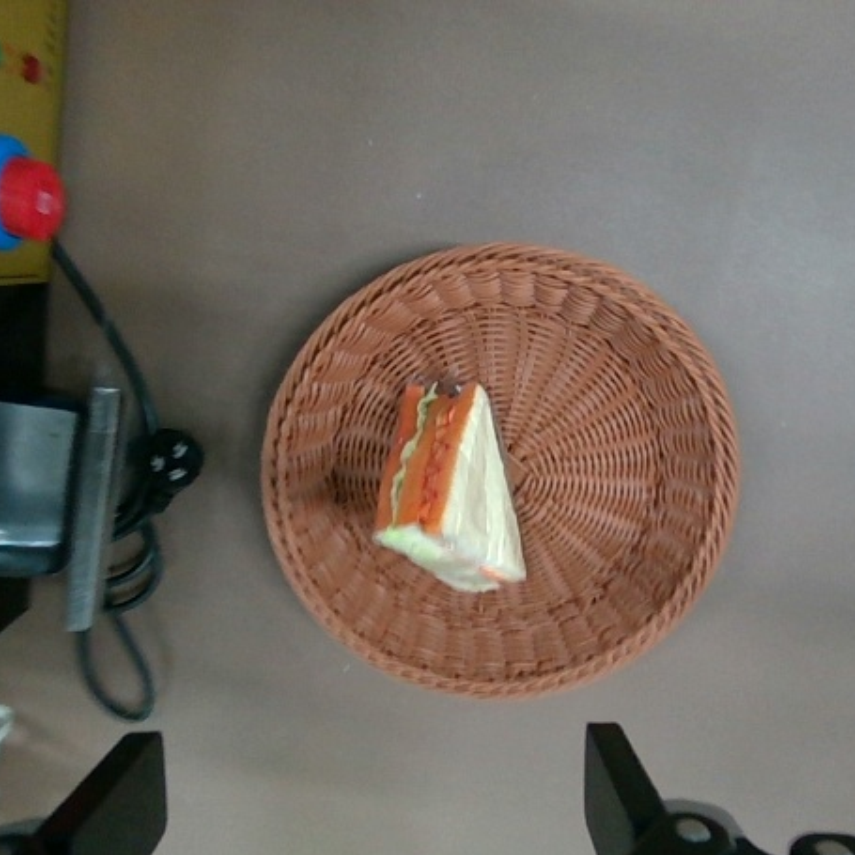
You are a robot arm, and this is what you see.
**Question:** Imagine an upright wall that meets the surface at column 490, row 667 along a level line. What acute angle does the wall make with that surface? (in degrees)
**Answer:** 40

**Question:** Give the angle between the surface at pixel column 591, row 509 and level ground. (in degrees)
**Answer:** 3

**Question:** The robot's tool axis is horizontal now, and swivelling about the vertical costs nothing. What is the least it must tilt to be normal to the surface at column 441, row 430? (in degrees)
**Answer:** 21

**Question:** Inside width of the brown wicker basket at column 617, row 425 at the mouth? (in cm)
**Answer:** 27

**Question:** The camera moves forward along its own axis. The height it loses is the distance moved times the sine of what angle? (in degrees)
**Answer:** 78

